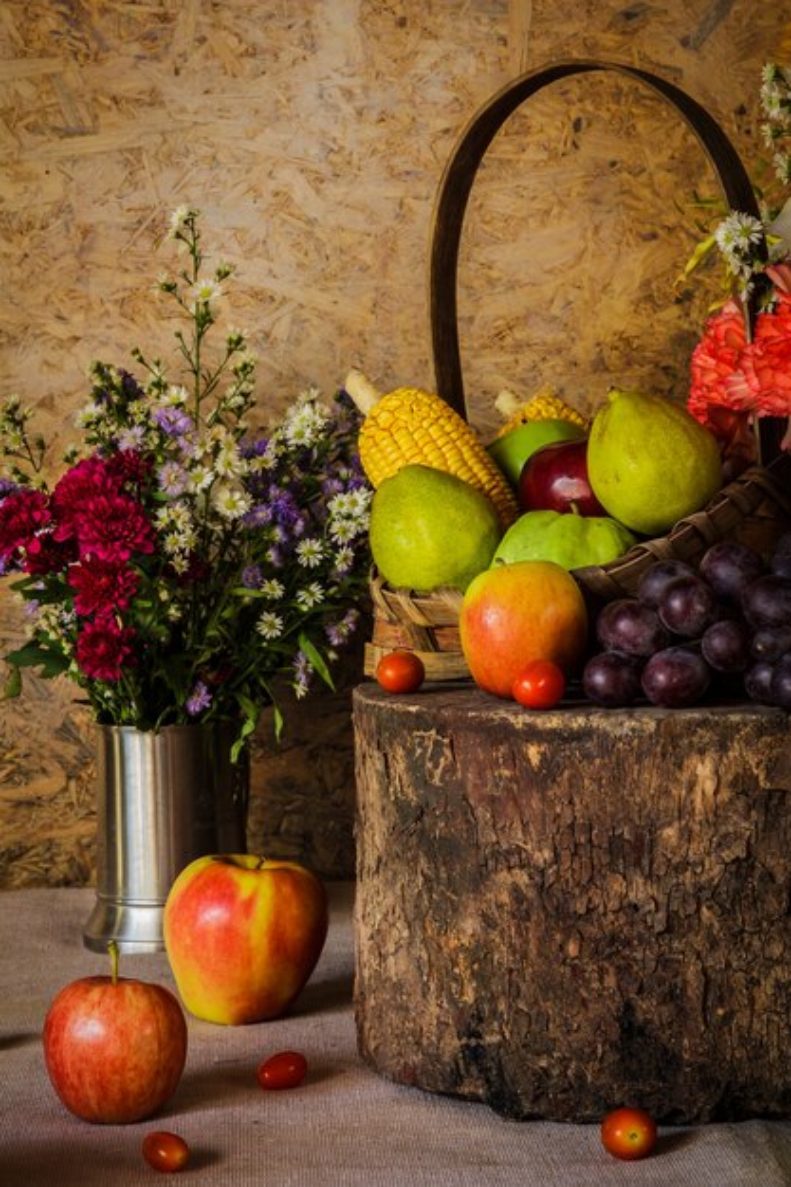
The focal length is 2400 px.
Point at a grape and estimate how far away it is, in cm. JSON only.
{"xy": [630, 628], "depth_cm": 117.2}
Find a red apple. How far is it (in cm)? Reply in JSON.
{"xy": [243, 935], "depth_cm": 126.0}
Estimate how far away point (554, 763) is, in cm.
114.7
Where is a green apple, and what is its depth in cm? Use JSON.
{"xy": [530, 444], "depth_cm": 136.2}
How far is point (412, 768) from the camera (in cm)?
118.3
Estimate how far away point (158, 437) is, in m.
1.396
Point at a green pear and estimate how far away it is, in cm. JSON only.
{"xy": [651, 461], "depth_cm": 123.9}
